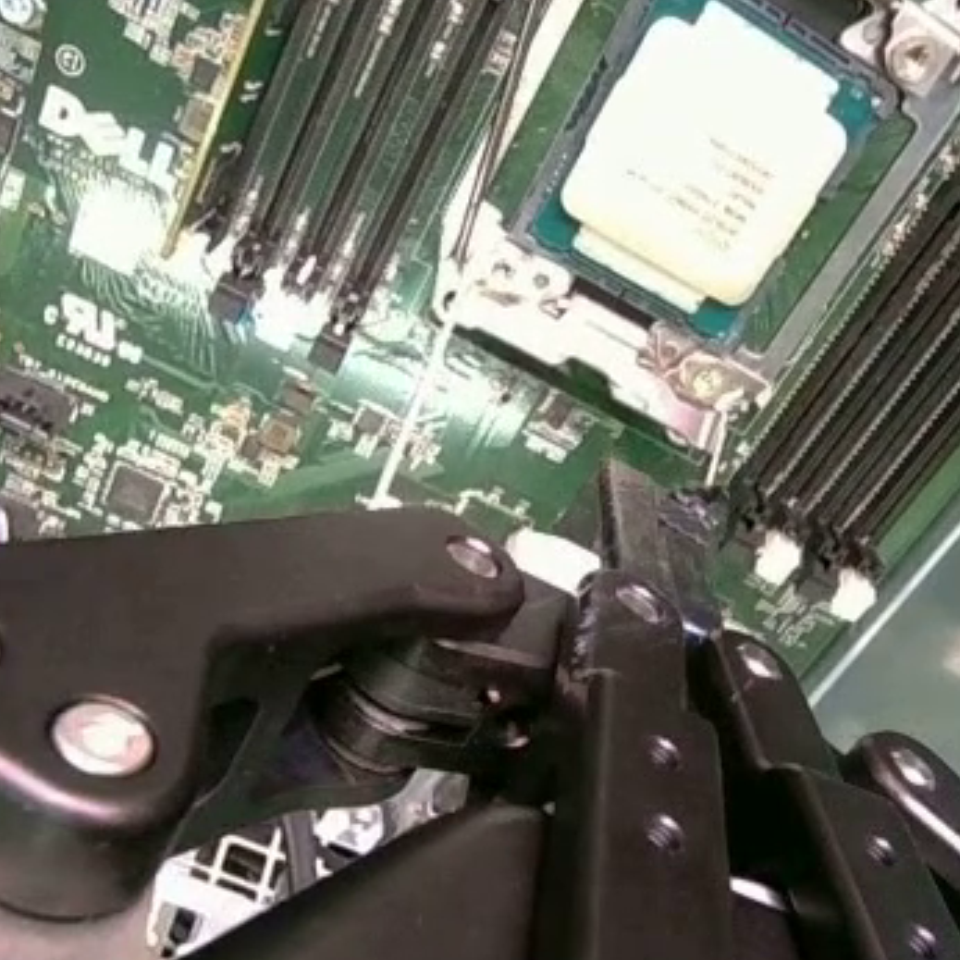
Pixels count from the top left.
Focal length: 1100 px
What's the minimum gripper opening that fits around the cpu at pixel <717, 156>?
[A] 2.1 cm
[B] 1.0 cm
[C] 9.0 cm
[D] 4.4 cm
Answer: [D]
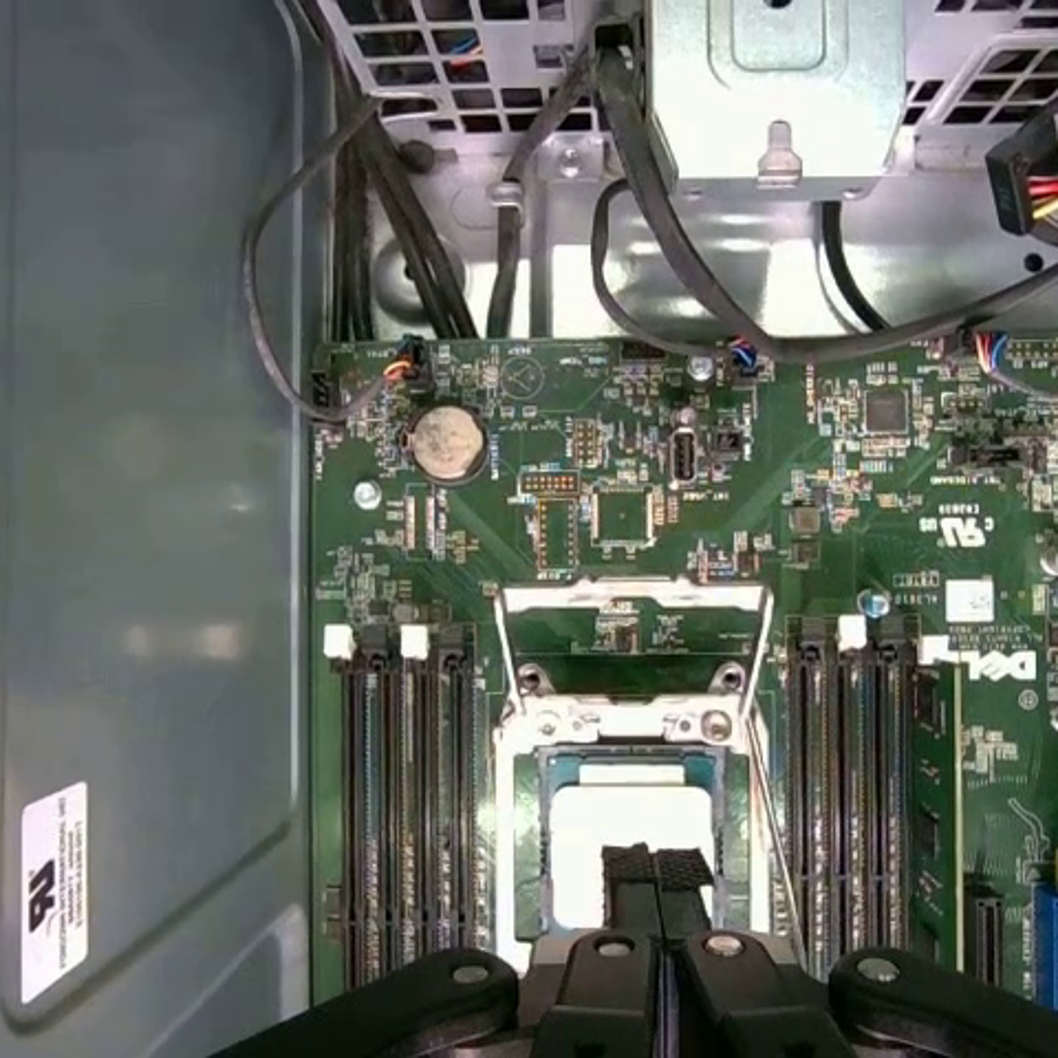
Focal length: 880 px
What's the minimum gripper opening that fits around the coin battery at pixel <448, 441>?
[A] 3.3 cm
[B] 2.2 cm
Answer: [B]
